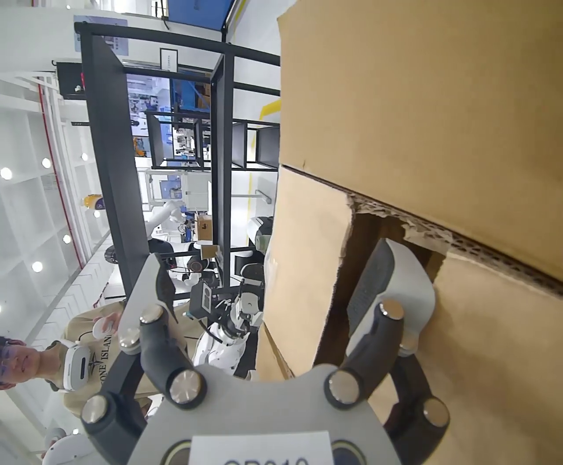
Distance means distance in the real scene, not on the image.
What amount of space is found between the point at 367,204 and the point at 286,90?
127 mm

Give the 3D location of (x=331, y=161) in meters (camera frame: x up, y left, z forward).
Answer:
(0.044, -0.034, 0.139)

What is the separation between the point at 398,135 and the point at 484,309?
0.243 ft

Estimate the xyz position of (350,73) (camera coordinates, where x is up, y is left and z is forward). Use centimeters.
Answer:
(8.4, -3.8, 11.1)

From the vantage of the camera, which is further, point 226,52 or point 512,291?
point 226,52

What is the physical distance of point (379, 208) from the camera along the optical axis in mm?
112

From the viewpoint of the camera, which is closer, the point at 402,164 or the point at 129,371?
the point at 129,371

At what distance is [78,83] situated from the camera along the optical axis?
2659 mm

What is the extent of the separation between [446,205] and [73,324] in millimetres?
1129

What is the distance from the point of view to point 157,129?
1374 millimetres

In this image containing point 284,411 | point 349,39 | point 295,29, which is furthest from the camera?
point 295,29

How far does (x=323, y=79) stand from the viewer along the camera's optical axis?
5.22 inches

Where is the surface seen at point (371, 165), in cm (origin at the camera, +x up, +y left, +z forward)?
(3.3, -4.8, 11.0)

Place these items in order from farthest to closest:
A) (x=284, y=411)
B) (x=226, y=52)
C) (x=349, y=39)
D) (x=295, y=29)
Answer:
1. (x=226, y=52)
2. (x=295, y=29)
3. (x=349, y=39)
4. (x=284, y=411)

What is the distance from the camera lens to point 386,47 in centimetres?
8.8

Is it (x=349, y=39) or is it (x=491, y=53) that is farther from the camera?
(x=349, y=39)

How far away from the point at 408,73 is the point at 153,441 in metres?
0.14

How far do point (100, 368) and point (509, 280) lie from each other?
3.321ft

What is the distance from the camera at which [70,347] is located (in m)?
0.64

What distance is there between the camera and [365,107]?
0.11 meters

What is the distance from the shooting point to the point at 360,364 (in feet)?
0.20

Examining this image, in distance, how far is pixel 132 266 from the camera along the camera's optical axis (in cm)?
65.8

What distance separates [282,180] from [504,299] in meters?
0.19
